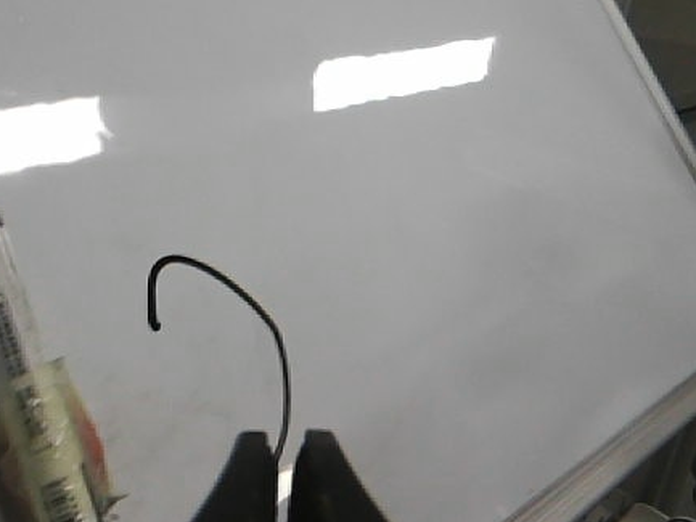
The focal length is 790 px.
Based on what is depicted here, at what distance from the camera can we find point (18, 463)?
0.661 ft

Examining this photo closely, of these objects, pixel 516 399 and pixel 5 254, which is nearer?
pixel 5 254

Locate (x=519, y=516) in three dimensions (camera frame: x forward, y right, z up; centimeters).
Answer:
(34.7, 7.3, -10.9)

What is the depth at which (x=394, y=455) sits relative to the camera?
307mm

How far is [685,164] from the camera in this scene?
599 mm

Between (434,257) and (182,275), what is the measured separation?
0.445ft

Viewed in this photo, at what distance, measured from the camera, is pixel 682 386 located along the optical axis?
483 millimetres

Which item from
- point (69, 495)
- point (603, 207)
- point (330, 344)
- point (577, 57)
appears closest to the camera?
point (69, 495)

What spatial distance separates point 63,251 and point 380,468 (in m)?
0.141

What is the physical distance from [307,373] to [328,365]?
11mm

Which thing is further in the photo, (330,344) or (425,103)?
(425,103)

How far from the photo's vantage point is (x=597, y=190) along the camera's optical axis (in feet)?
1.652

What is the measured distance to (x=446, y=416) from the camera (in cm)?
33.3

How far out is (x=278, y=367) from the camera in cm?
28.6

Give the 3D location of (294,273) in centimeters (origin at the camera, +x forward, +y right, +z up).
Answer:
(30.9, -2.1, -0.5)

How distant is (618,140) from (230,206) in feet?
1.106

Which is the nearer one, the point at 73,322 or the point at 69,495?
the point at 69,495

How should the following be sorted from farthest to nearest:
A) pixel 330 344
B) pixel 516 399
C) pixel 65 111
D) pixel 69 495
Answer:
1. pixel 516 399
2. pixel 330 344
3. pixel 65 111
4. pixel 69 495

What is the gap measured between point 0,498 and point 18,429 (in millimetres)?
23

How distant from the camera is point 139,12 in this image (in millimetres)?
309

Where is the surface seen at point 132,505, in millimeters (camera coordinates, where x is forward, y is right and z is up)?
(233, -64, -73)

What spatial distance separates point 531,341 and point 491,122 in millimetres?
129

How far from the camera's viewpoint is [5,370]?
0.667 ft
